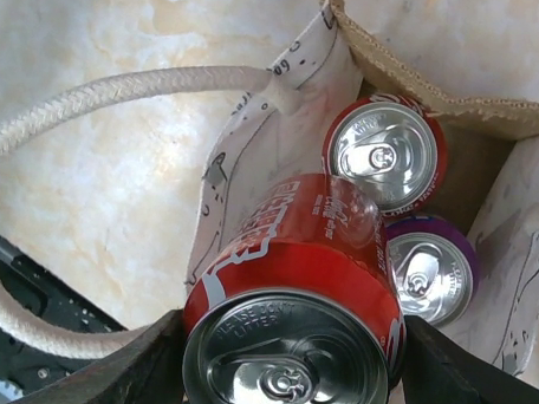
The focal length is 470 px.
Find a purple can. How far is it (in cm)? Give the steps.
Location: (435, 264)
Endpoints: (424, 216), (447, 324)
Apparent size = sqrt((447 - 424)**2 + (324 - 216)**2) = 110 px
Physical size ~ 5.7 cm
Distance = focal length * physical size / apparent size = 470 * 5.7 / 110 = 24.4 cm
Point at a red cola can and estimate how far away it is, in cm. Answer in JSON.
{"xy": [293, 317], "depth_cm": 11.2}
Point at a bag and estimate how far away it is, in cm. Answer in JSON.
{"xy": [519, 151], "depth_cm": 28.7}
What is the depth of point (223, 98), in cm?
35.5
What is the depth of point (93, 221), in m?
0.395
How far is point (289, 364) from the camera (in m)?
0.114
